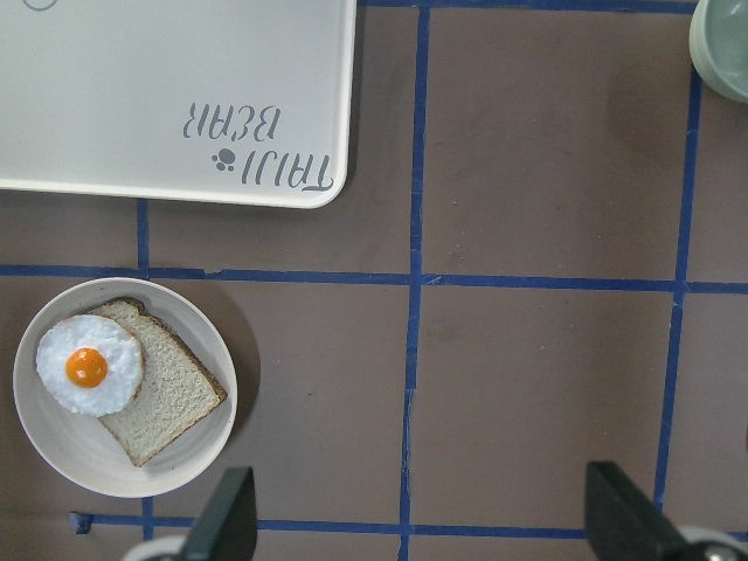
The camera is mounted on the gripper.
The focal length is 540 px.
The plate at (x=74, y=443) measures 19.6cm across.
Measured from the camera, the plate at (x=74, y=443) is 49.8cm away.
